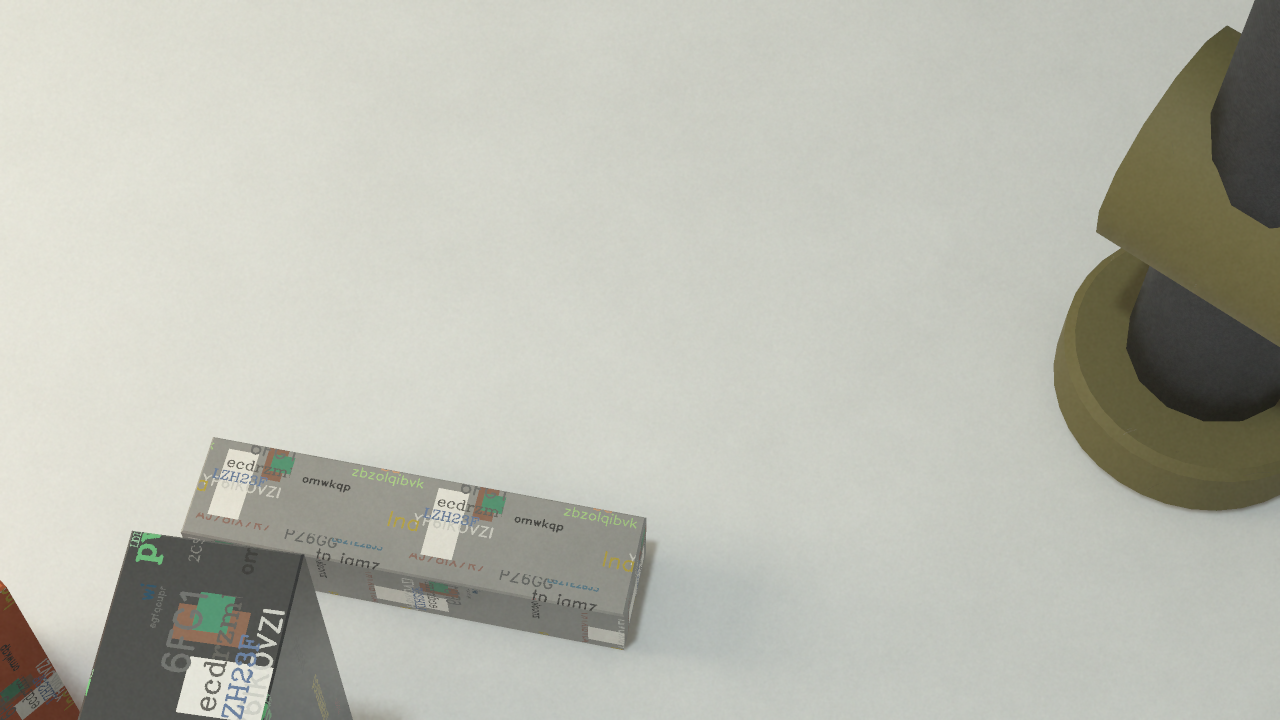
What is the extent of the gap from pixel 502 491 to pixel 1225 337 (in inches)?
11.64

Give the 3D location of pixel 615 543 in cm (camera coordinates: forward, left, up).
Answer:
(89.7, 1.0, -7.4)

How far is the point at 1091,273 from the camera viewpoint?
96.8 cm

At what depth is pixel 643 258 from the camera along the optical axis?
1008 mm

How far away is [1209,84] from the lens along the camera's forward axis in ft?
2.68

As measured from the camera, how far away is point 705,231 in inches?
39.97

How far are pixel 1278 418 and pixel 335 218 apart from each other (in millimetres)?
426

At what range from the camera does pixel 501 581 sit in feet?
2.92

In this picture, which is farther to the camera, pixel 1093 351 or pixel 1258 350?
pixel 1093 351

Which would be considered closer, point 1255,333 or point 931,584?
point 1255,333

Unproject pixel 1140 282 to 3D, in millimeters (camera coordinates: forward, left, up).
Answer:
(962, -217, 34)

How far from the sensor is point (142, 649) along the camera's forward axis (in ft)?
2.28

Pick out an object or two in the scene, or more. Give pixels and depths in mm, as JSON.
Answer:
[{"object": "box", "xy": [428, 541], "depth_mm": 897}]

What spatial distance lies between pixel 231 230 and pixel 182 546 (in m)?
0.33

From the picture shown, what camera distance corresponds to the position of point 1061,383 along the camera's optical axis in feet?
3.15

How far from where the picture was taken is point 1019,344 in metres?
0.99

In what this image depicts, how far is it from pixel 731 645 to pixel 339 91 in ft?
1.10

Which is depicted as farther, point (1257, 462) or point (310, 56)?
point (310, 56)
